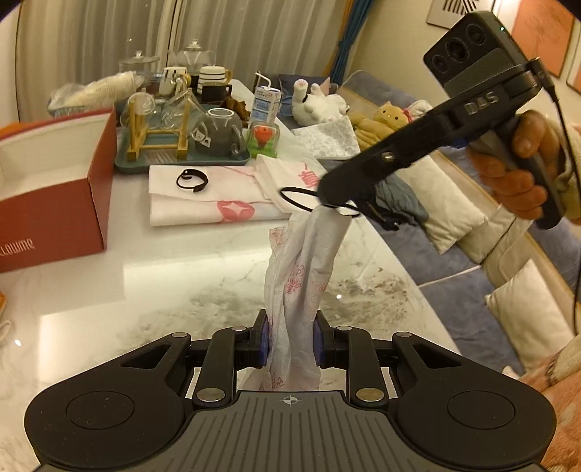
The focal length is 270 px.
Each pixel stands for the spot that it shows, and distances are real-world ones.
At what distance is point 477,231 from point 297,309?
1221 millimetres

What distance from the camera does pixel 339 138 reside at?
53.08 inches

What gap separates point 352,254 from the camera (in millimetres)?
380

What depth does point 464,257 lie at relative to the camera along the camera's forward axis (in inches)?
41.77

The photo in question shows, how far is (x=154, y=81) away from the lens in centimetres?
62.9

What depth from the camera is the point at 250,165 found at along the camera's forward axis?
0.481 metres

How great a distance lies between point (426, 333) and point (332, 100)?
1685mm

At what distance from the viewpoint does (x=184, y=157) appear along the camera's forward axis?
0.442 meters

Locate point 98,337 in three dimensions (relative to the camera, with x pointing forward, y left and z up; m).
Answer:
(0.206, 0.185, -0.083)

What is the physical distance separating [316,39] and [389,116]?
1.062m

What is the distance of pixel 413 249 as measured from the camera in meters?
0.980

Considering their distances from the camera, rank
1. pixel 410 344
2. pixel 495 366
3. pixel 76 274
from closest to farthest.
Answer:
pixel 410 344, pixel 76 274, pixel 495 366

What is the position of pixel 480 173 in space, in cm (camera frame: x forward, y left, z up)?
(15.6, -13.8, 5.8)

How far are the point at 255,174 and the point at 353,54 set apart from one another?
2162 millimetres

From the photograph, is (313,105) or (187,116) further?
(313,105)

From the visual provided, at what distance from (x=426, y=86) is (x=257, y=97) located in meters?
1.490

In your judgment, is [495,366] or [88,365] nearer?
[88,365]

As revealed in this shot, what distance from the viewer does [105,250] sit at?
275 millimetres

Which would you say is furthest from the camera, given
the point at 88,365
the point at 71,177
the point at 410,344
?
the point at 71,177

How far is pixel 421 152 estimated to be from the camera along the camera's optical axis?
0.384 feet

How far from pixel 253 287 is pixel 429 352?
23.9 centimetres

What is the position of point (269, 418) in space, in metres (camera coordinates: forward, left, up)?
(0.051, 0.004, -0.036)

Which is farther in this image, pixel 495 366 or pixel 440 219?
pixel 440 219
